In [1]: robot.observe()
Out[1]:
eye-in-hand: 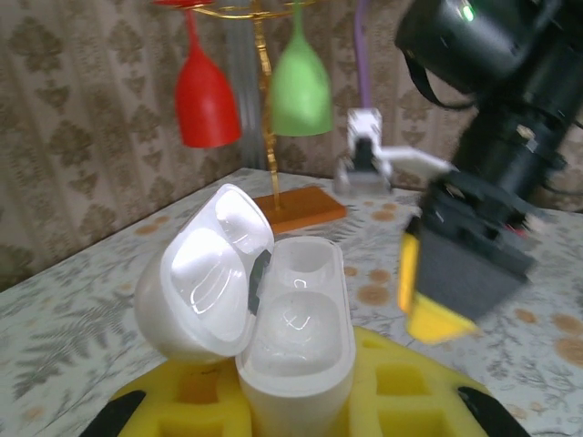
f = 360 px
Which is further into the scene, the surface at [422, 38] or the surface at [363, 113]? The surface at [363, 113].
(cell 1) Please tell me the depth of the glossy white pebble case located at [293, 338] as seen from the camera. Approx. 6.5 cm.
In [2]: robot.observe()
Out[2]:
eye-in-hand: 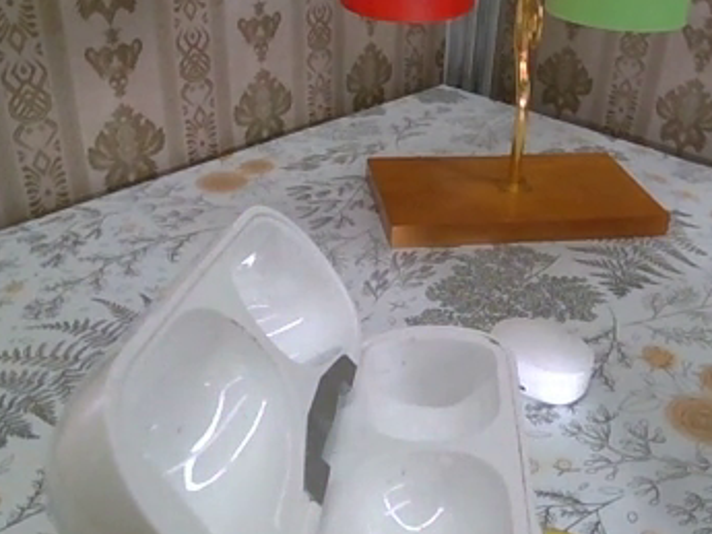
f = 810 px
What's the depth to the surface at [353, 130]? Approx. 76.5 cm.
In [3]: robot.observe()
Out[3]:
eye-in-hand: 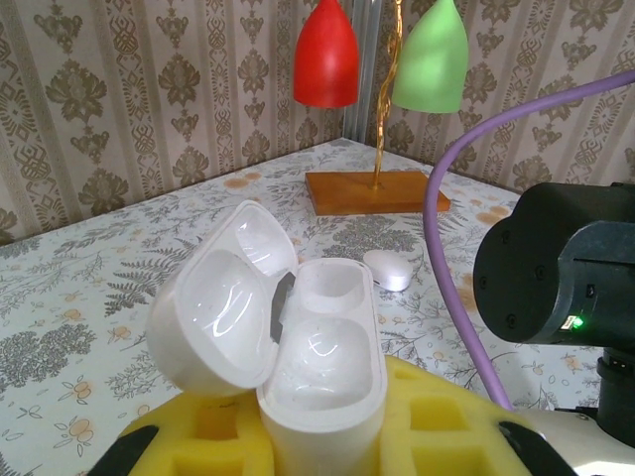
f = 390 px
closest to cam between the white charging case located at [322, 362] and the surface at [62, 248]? The white charging case located at [322, 362].
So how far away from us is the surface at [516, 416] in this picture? Approx. 6.3 cm.
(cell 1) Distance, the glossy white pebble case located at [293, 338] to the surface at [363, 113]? Approx. 19.1 cm.
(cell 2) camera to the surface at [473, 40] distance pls Approx. 89.9 cm.
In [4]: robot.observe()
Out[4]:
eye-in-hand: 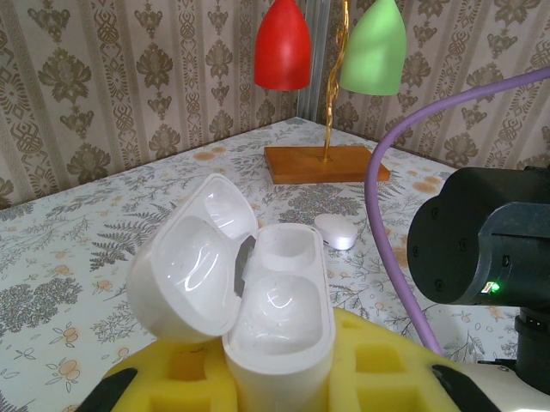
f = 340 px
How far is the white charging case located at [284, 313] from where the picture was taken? Approx. 6.6 cm.
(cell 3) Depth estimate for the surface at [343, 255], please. Approx. 48.8 cm.
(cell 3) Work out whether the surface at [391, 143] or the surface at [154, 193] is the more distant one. The surface at [391, 143].
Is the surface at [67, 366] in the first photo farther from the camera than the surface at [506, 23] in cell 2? No.
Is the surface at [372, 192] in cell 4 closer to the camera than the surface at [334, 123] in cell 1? Yes.
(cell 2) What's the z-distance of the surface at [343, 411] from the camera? Approx. 8.4 cm.
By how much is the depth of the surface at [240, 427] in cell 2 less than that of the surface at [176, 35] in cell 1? 60.6 cm.
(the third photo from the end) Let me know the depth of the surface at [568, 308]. Approx. 50.5 cm.
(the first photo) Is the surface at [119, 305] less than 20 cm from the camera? No.
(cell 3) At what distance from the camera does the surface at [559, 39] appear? Approx. 60.8 cm.
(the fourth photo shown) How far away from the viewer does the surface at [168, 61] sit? Approx. 58.0 cm.
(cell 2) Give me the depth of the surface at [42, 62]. Approx. 57.5 cm.
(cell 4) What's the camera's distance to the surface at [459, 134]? Approx. 69.9 cm.
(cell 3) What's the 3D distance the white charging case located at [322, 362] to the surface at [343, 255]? Approx. 42.3 cm.
